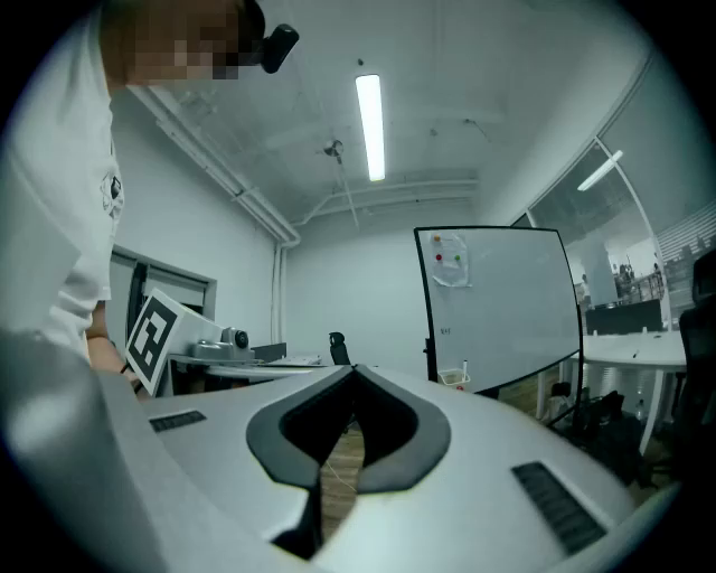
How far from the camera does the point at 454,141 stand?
1882mm

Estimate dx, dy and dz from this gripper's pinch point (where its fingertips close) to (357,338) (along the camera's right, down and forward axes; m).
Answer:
(-0.004, 0.779, 2.450)

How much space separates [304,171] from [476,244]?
262.7cm

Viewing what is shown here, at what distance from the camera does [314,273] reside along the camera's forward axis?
2.88 metres

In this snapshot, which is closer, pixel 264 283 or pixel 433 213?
pixel 264 283

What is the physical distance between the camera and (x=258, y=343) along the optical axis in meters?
2.13

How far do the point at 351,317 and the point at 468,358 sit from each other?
2055mm

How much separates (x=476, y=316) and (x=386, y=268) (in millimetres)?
2095

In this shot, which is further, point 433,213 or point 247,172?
point 433,213

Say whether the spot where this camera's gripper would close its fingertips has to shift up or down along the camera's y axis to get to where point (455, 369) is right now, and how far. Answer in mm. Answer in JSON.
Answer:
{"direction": "down", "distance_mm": 350}

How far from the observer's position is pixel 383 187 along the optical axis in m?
2.66

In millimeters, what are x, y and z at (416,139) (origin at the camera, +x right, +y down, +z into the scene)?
(842, -2098, 1911)

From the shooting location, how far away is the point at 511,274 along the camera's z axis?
0.75 m

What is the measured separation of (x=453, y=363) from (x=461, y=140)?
9.887ft

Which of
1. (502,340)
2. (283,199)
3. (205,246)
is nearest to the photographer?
(502,340)

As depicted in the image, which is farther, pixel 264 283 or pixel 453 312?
pixel 264 283

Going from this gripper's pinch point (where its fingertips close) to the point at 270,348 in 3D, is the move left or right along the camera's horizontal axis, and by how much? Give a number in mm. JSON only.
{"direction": "left", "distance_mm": 1235}

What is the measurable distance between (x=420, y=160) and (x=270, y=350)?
3.70 metres

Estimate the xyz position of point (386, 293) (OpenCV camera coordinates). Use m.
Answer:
(0.455, 0.139, 2.675)

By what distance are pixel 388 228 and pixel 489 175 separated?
198.3cm

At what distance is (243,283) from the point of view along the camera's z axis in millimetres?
2021

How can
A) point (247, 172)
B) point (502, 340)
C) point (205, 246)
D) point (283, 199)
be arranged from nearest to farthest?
1. point (502, 340)
2. point (205, 246)
3. point (247, 172)
4. point (283, 199)

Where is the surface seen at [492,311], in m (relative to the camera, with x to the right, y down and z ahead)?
(0.689, 0.136, 0.726)

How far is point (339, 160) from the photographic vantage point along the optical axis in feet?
5.32

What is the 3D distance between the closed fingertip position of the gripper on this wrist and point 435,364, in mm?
770

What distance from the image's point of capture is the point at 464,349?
0.70m

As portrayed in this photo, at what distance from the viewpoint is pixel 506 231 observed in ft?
2.65
